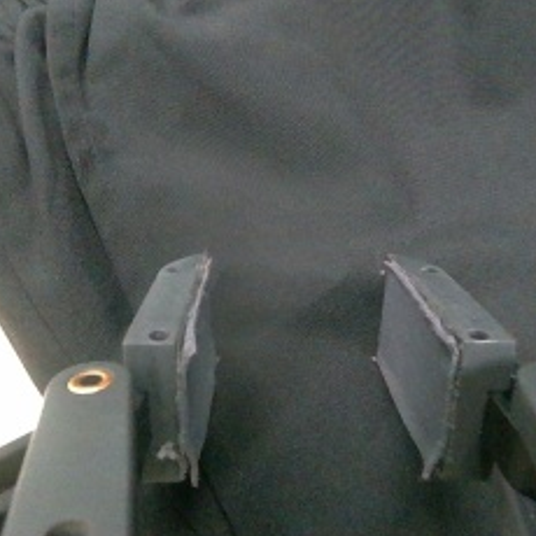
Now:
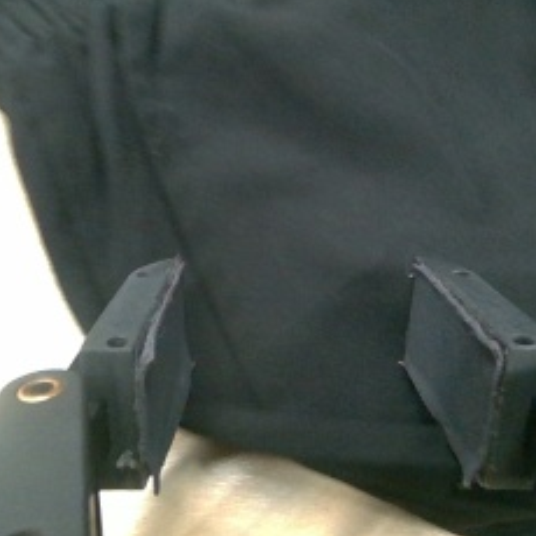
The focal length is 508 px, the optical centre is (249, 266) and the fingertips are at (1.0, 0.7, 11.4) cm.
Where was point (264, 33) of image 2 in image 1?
[192, 39]
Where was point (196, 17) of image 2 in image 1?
[124, 24]
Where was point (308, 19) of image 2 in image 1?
[237, 24]
